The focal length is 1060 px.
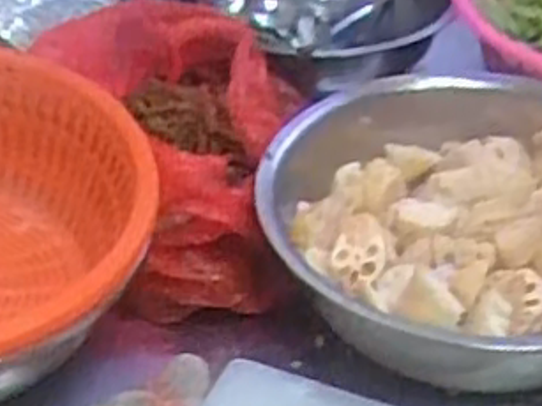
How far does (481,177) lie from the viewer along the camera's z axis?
91.4cm

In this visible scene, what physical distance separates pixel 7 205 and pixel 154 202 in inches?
9.15

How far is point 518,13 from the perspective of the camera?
1.041 m

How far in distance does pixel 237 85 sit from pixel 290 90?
7.4cm

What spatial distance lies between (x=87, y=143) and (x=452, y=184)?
1.035ft

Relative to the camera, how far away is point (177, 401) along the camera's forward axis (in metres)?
0.780

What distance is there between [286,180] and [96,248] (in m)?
0.178

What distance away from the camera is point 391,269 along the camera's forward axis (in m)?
0.840

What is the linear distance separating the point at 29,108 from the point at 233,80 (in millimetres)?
188

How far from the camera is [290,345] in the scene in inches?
36.11

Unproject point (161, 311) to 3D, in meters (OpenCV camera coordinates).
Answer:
(-0.094, 0.092, 0.893)

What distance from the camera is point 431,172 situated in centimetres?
95.1

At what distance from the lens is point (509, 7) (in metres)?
1.050

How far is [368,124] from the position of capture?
0.967m

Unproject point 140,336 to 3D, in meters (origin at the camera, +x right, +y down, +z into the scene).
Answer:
(-0.112, 0.114, 0.892)

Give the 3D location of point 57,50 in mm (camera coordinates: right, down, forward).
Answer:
(-203, -144, 1001)

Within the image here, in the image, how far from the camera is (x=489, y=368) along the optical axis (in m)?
0.807
